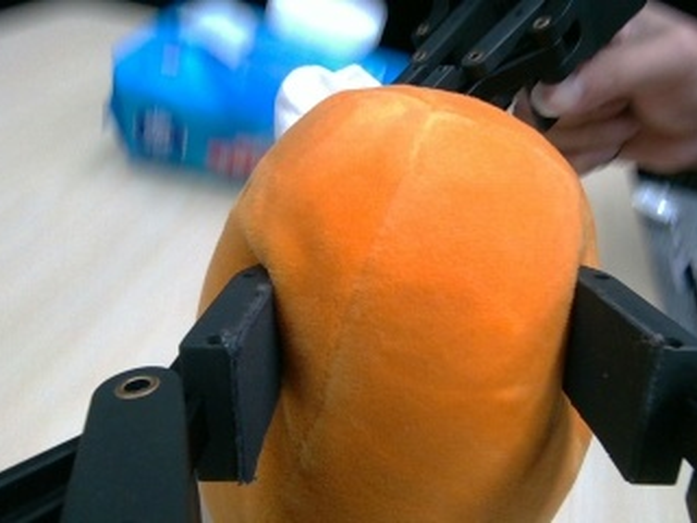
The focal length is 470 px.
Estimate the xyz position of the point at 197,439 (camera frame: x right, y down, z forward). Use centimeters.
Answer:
(-2.1, 2.4, 6.5)

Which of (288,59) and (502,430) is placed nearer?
(502,430)

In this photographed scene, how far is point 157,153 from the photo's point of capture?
0.985 ft

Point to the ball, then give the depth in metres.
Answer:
(410, 295), 0.076 metres

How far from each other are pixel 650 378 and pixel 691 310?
1.382m

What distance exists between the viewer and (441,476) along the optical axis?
78mm

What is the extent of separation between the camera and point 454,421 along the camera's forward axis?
3.01 inches

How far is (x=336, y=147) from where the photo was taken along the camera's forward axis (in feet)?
0.282

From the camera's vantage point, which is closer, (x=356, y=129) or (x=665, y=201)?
(x=356, y=129)

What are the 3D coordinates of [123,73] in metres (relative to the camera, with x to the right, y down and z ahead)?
(-0.131, -0.110, 0.280)

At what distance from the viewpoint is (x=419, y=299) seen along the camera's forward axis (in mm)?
76

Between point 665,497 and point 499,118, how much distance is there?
18.8 cm

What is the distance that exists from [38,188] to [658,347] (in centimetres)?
33.1

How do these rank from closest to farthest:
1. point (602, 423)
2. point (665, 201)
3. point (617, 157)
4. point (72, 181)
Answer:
point (602, 423)
point (617, 157)
point (72, 181)
point (665, 201)

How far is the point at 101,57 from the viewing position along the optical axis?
1.434ft

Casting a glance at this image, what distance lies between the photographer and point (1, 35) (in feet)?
1.473

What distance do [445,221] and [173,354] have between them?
17.5cm

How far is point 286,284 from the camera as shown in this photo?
0.084 metres
